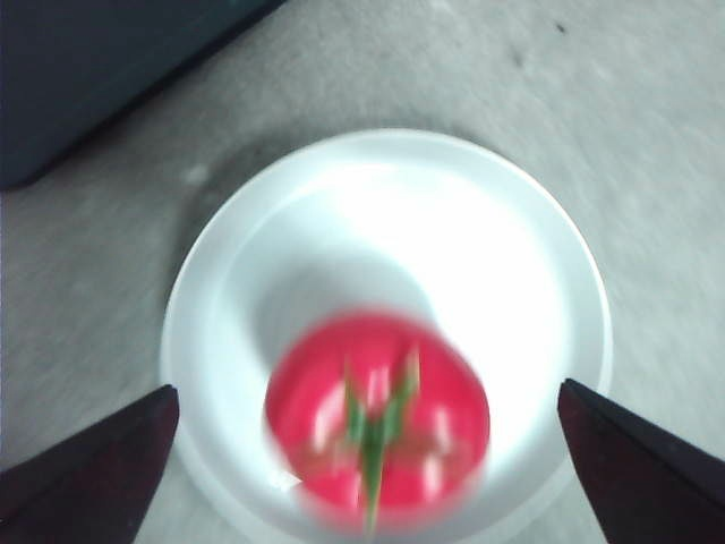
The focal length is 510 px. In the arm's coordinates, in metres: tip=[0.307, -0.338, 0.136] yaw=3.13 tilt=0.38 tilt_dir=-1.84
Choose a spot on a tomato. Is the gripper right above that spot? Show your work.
Tomato: at (378, 422)
Where the gripper would land: (361, 366)
Error right in the image: about 0.005 m
Error up in the image: about -0.017 m
Image right, in the arm's axes = (cos(yaw), sin(yaw)) = (cos(3.13), sin(3.13)) = (-1.000, 0.012)
Image up, in the arm's axes = (-sin(yaw), cos(yaw)) = (-0.012, -1.000)
Move = error right * image right + error up * image up = 0.005 * (-1.000, 0.012) + (-0.017) * (-0.012, -1.000) = (-0.005, 0.017) m
New position = tip + move = (0.307, -0.338) + (-0.005, 0.017) = (0.302, -0.321) m
Distance to move = sqrt((-0.005)^2 + 0.017^2) = 0.018 m
Lined up (within 0.02 m)? 0.018 < 0.02, so yes
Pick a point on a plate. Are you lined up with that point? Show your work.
Plate: at (452, 238)
Where the gripper would land: (361, 366)
Error right in the image: about 0.044 m
Error up in the image: about 0.046 m
Image right, in the arm's axes = (cos(yaw), sin(yaw)) = (cos(3.13), sin(3.13)) = (-1.000, 0.012)
Image up, in the arm's axes = (-sin(yaw), cos(yaw)) = (-0.012, -1.000)
Move = error right * image right + error up * image up = 0.044 * (-1.000, 0.012) + 0.046 * (-0.012, -1.000) = (-0.045, -0.045) m
New position = tip + move = (0.307, -0.338) + (-0.045, -0.045) = (0.262, -0.383) m
Distance to move = sqrt((-0.045)^2 + (-0.045)^2) = 0.064 m
Lined up (within 0.02 m)? 0.064 >= 0.02, so no
